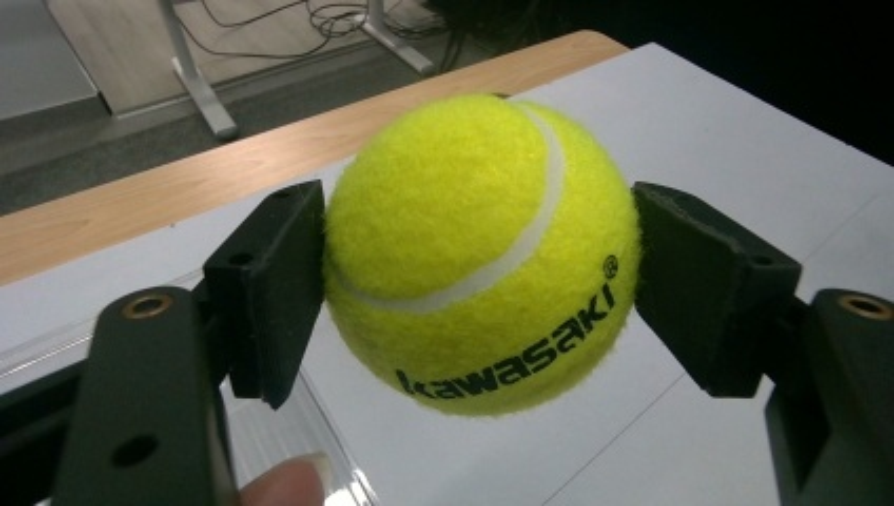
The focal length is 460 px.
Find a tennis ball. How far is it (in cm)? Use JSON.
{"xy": [481, 254], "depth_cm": 6.4}
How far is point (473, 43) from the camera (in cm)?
204.9
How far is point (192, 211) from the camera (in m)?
0.383
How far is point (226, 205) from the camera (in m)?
0.356
